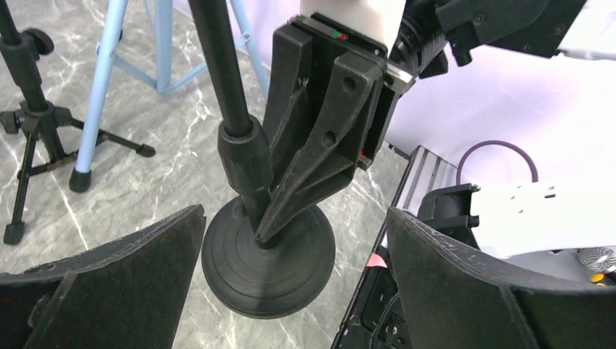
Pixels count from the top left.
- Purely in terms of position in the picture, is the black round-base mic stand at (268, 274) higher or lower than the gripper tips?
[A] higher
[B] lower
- [B] lower
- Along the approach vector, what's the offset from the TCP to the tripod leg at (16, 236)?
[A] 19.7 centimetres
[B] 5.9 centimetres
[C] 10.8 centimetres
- [B] 5.9 centimetres
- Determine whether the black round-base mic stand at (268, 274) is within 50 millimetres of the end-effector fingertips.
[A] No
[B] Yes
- [A] No
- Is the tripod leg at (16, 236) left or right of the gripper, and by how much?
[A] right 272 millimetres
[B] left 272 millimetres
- [B] left 272 millimetres
